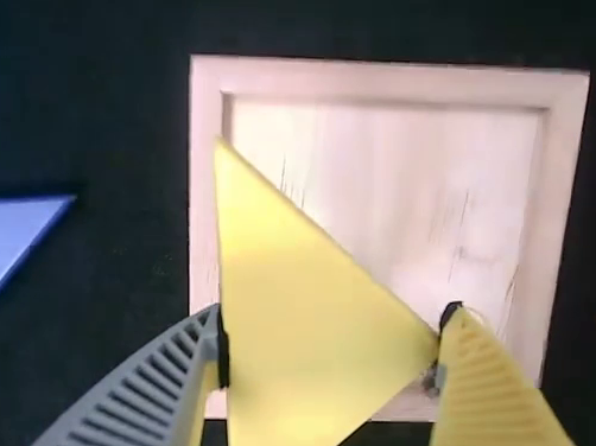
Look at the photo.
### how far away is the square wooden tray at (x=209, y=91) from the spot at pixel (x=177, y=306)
2.7 inches

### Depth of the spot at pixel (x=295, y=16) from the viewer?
6.3 inches

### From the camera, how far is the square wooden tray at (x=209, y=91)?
6.3 inches

